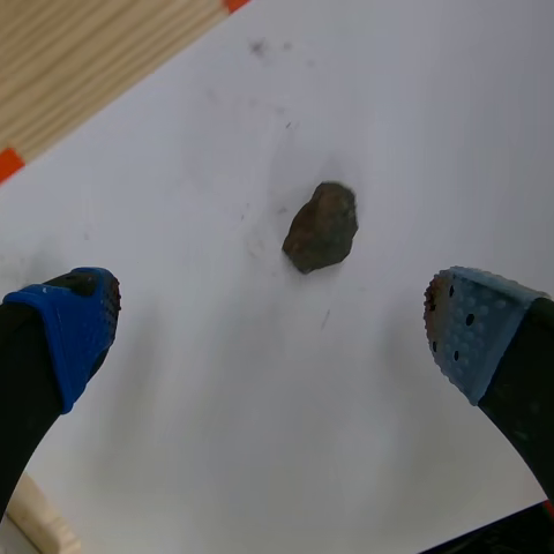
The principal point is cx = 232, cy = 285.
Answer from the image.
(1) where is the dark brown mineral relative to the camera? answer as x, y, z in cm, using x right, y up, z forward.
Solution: 2.6, 1.6, 13.3
